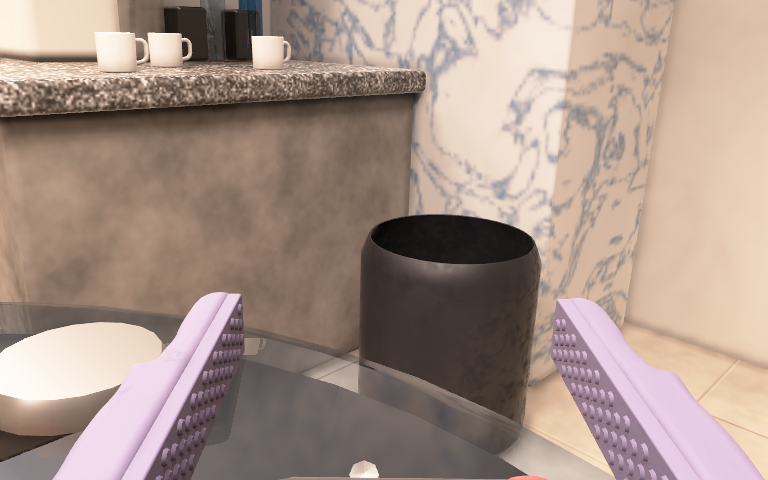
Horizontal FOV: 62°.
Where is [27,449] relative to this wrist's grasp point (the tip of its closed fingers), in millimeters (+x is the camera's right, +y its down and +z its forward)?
(-129, 51, 56)

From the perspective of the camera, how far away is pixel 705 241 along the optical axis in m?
2.245

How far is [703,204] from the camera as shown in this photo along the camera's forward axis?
7.299ft

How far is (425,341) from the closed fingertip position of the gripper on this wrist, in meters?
1.384

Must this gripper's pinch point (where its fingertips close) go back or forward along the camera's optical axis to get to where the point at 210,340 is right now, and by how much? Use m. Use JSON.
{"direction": "back", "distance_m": 0.029}

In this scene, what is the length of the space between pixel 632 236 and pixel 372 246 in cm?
117.7

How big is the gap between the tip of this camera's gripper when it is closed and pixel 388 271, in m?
1.374

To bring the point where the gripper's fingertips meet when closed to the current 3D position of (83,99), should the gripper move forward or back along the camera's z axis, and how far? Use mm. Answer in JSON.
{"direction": "forward", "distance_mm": 1156}

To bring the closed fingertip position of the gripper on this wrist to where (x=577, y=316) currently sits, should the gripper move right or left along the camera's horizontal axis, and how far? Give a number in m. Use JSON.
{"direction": "right", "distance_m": 0.043}

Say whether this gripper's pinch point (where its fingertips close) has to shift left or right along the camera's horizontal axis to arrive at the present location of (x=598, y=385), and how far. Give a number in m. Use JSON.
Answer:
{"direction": "right", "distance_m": 0.041}

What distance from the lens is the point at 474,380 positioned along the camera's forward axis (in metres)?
1.556

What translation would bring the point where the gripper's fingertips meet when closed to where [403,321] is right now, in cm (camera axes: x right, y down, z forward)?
(4.3, 17.6, 137.4)

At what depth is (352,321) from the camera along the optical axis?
2162 millimetres

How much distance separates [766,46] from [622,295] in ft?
3.141

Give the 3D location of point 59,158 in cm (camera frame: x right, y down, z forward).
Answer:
(-69.7, -17.5, 136.4)

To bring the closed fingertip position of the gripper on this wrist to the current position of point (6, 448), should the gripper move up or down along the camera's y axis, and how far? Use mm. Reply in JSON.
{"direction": "down", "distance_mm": 49}

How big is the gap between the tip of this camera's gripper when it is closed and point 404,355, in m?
1.424

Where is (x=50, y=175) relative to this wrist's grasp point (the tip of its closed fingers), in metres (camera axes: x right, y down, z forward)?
(-0.718, -0.160, 1.192)

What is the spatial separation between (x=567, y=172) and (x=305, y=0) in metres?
1.218

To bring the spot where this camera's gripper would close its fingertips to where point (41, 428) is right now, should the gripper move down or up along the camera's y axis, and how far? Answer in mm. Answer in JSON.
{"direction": "down", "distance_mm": 40}
